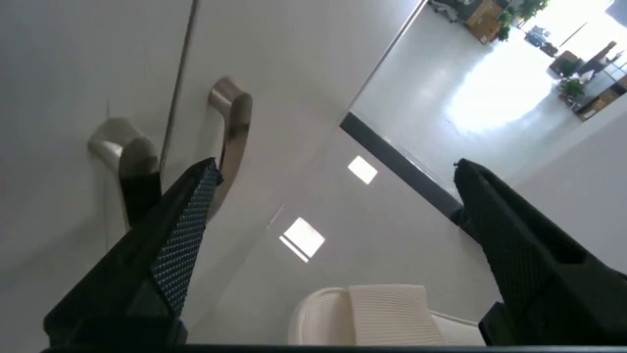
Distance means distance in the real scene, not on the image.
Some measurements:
The distance of pixel column 132, row 260 from pixel column 603, row 278 is about 0.11 m.
The camera is separated from pixel column 520, row 295 by 0.09 m.
Relative to the camera, pixel column 595, row 294 sits at a depth of 0.07 m.
